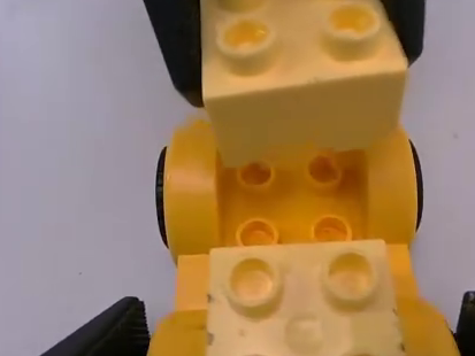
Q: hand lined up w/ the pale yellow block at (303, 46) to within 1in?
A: No
